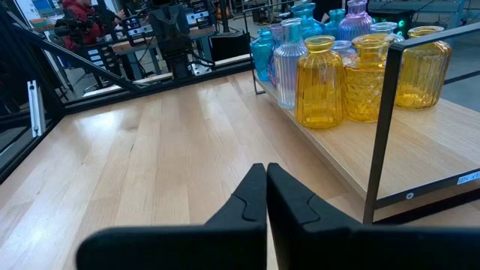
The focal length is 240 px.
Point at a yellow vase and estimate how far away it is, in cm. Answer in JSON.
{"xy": [319, 108], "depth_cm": 31.6}
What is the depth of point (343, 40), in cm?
38.3
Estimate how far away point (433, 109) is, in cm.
31.7
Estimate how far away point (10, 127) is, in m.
0.67
